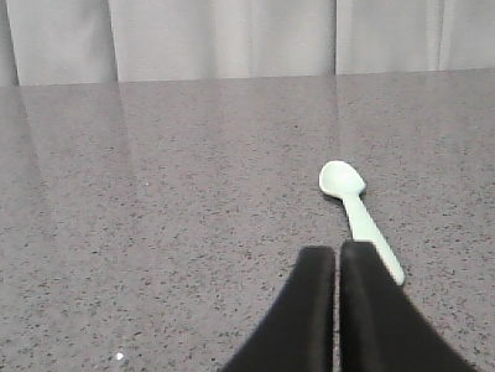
what's the forward distance to the spoon at (339,180) from the fingertips along the gripper's axis
(in cm) Digits only.
Answer:
30.4
What lateral offset do the fingertips have to make up to be aligned with the spoon at (339,180)? (in cm) Digits only. Use signs: + is right.
Answer:
+0.9
